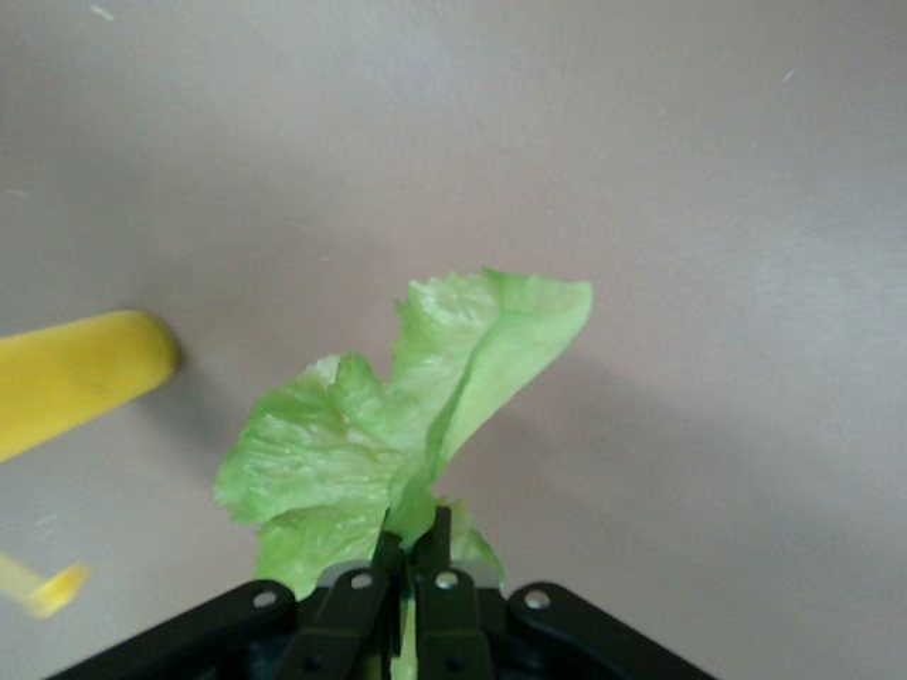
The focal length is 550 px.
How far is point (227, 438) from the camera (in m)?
0.324
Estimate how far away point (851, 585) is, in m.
0.300
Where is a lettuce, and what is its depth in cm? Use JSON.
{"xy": [345, 446], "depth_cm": 17.4}
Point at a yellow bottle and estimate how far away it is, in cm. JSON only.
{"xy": [67, 374], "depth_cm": 23.3}
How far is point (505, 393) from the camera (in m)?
0.162
